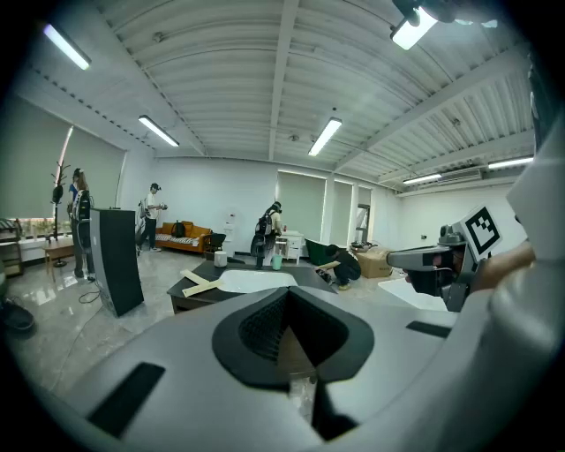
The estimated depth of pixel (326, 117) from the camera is 1.9m.
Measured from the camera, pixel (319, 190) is 4.0m away.
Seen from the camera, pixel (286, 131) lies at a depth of 2.4m.
